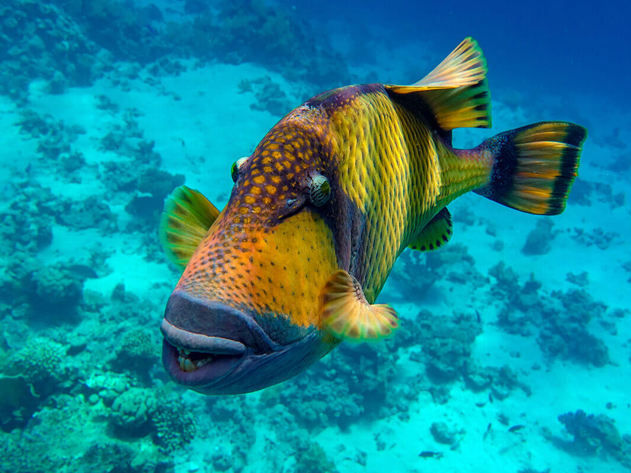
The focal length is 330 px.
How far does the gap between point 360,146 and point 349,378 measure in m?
9.14

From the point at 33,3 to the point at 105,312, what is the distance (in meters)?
20.7

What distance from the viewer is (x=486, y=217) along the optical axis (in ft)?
62.5

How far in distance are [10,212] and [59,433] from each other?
953 centimetres

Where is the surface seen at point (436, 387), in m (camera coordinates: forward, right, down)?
(10.37, 3.75, 4.68)

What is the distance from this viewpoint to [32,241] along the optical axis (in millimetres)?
11195

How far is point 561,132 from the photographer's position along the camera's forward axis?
1.80 meters

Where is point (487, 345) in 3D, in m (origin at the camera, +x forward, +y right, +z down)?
(12.42, 6.39, 4.06)

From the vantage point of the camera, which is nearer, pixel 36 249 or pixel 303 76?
pixel 36 249

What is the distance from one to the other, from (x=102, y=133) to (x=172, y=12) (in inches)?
771

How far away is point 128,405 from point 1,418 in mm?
2123

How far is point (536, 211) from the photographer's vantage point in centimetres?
198

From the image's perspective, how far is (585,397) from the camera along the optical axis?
38.4ft

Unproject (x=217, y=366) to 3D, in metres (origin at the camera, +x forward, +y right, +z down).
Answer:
(0.77, -0.23, 0.30)

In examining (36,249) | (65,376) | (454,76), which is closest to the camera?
(454,76)

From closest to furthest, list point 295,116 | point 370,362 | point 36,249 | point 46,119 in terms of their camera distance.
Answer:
point 295,116
point 370,362
point 36,249
point 46,119

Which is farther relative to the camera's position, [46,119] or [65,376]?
[46,119]

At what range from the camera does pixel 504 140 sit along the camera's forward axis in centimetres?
194

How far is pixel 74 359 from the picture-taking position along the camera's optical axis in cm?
723

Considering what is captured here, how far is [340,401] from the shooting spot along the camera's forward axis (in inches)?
349

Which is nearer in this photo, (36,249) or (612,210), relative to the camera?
(36,249)

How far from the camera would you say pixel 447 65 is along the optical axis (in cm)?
178

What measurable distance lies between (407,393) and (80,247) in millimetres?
11971
